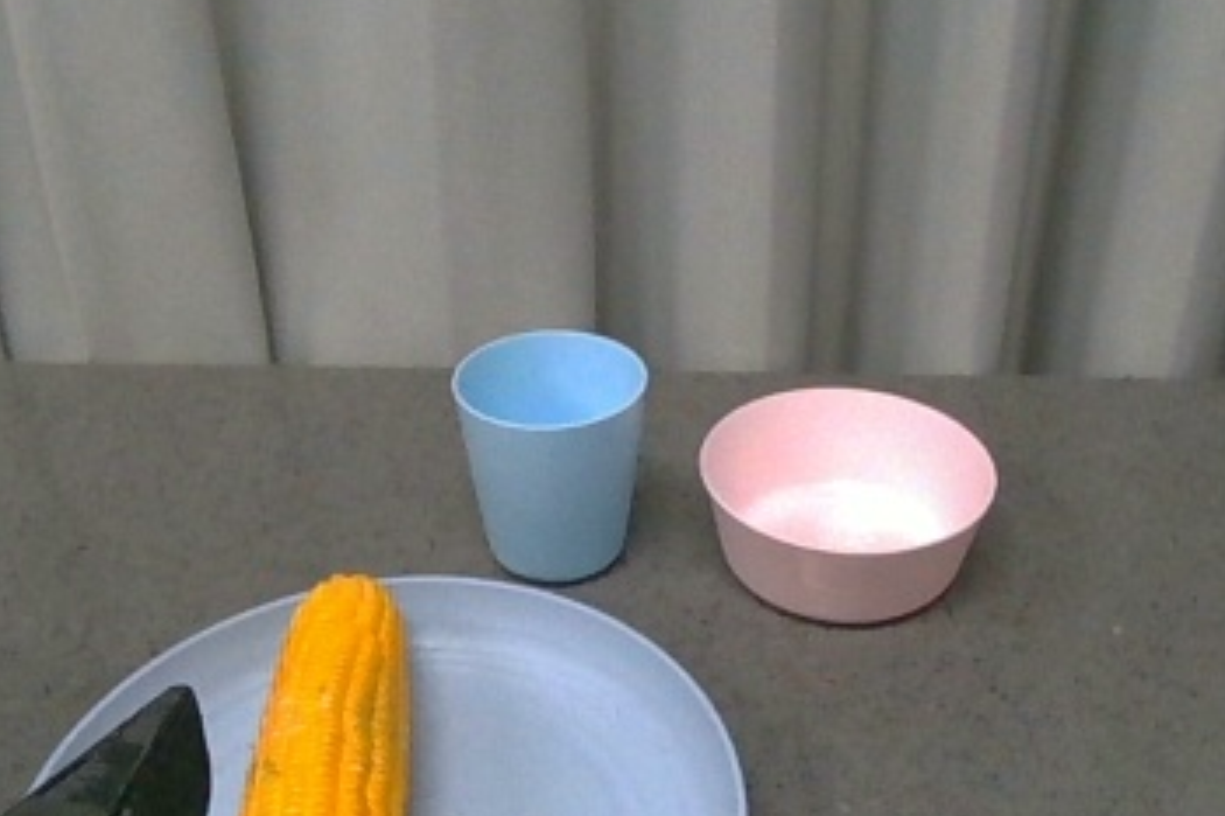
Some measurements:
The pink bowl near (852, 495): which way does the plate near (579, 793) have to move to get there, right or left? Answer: right
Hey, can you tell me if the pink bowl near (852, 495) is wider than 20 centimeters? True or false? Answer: false
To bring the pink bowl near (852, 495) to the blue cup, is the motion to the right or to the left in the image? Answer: left
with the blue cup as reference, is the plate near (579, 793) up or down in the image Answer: down
